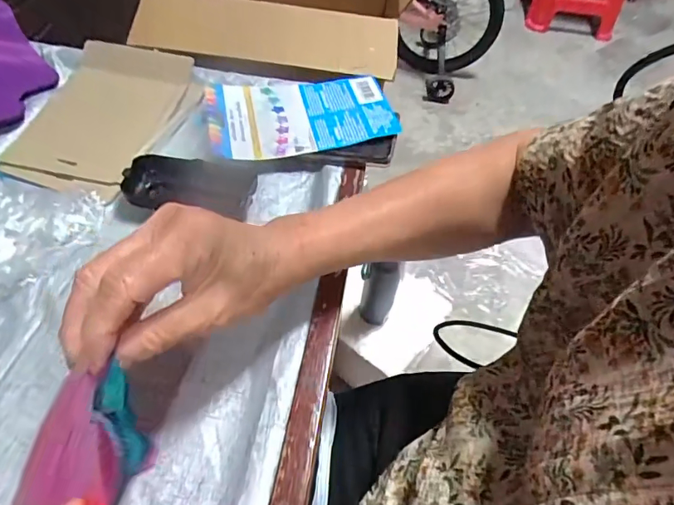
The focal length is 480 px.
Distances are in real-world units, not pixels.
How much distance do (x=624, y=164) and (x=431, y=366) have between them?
75.9 cm

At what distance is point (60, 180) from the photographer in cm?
43.2

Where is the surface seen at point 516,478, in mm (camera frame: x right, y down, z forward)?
(126, 159, 336)

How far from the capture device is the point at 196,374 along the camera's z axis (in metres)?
0.332

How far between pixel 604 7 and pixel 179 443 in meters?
2.835

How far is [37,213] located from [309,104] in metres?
0.273

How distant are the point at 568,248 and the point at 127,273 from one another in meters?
0.265

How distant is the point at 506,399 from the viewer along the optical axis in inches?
15.10

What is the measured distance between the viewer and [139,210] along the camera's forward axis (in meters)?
0.413

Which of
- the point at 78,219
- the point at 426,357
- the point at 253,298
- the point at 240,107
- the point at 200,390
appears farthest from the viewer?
the point at 426,357

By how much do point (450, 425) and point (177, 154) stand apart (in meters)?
0.327

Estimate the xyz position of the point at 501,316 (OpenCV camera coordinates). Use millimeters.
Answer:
(434, 170, 1264)

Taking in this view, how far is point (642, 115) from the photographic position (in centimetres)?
27.9

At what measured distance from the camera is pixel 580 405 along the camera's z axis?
25.4 centimetres

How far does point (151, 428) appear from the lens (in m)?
0.305

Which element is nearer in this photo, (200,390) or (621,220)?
(621,220)

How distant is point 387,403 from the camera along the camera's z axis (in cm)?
51.5

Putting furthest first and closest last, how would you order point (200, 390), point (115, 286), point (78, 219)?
point (78, 219)
point (200, 390)
point (115, 286)

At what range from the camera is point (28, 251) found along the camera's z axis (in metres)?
0.369

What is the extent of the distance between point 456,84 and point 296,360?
1836mm

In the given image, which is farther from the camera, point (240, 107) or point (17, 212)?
point (240, 107)

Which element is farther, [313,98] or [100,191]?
[313,98]

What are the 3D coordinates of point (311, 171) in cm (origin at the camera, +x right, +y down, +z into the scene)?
(-2.4, -7.8, 46.0)
